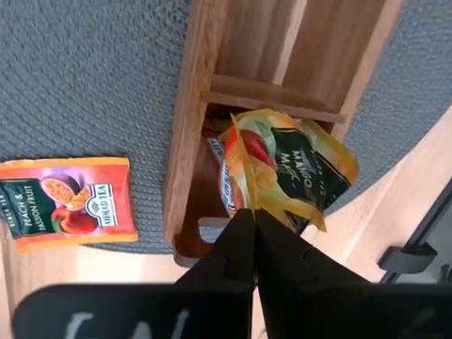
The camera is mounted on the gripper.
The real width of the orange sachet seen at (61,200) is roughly 3 inches.
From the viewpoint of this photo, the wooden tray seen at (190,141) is 5 inches away.
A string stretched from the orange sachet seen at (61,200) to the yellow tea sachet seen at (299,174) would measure 6 inches.
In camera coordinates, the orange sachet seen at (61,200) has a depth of 7 inches.
